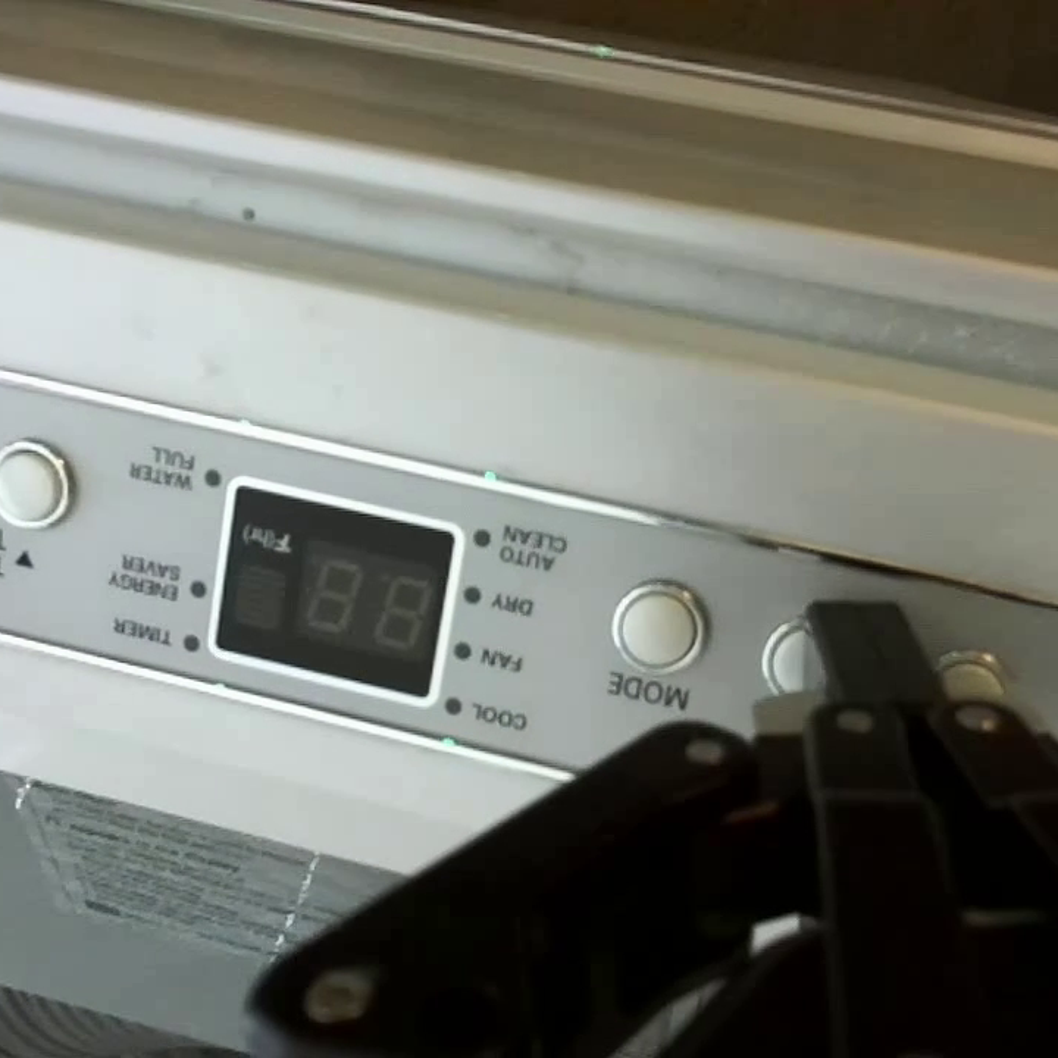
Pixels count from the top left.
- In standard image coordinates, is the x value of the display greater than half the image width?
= no
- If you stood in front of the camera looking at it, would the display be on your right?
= yes
